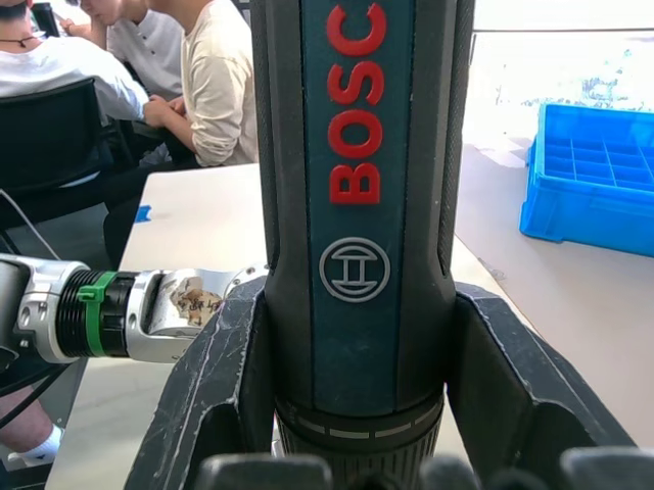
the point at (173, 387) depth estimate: 6.1cm
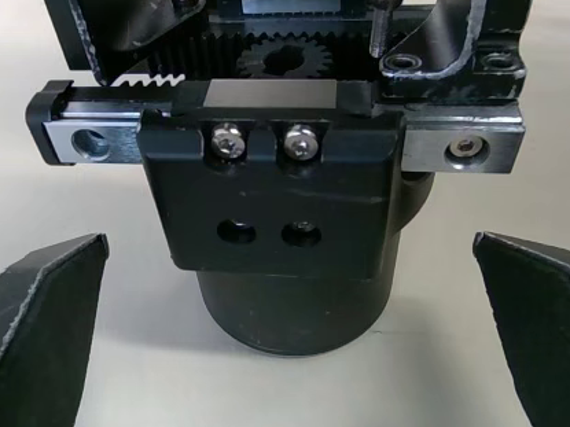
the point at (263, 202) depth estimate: 7.9cm
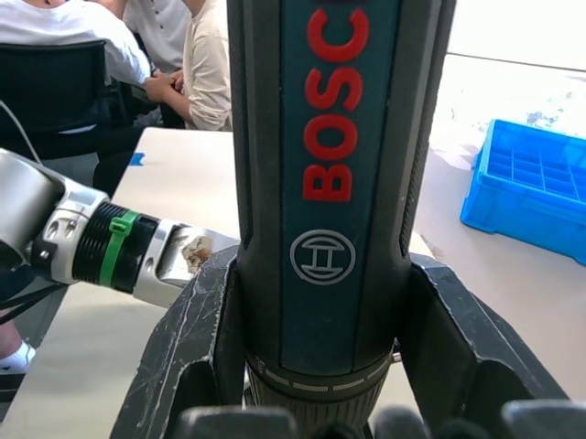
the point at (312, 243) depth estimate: 6.5cm
